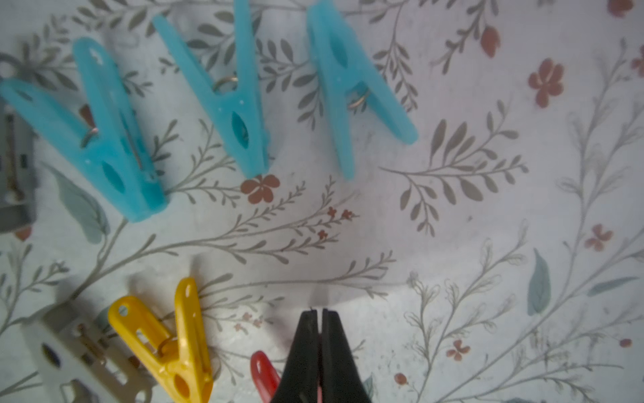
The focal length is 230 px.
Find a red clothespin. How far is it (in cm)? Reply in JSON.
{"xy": [262, 374], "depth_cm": 9.8}
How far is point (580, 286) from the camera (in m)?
0.118
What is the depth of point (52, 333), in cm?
8.5
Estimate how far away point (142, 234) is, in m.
0.093
